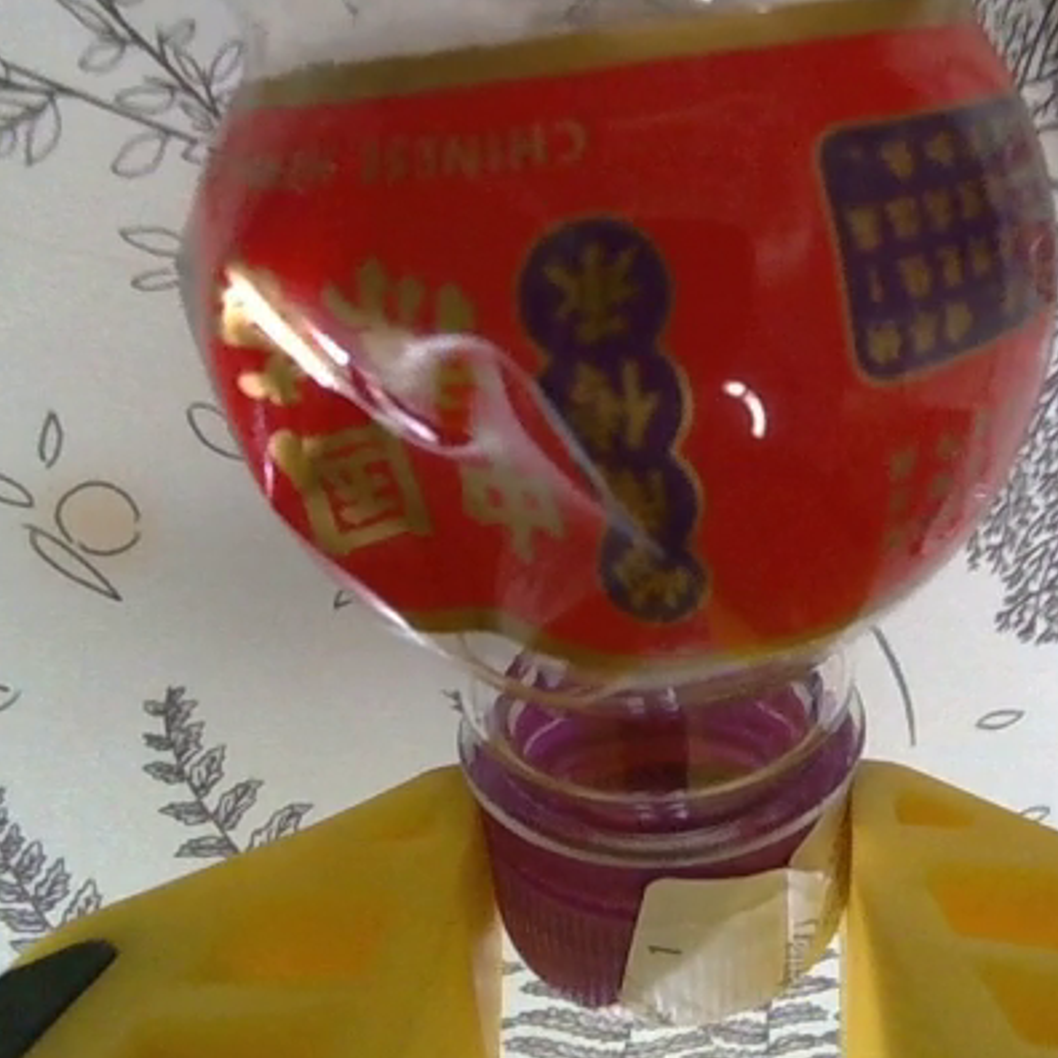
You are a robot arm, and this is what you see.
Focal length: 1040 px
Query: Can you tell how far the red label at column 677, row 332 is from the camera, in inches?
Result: 2.2 inches.
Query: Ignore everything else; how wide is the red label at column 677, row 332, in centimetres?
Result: 3.3 centimetres.
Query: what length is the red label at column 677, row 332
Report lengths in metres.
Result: 0.052 metres.
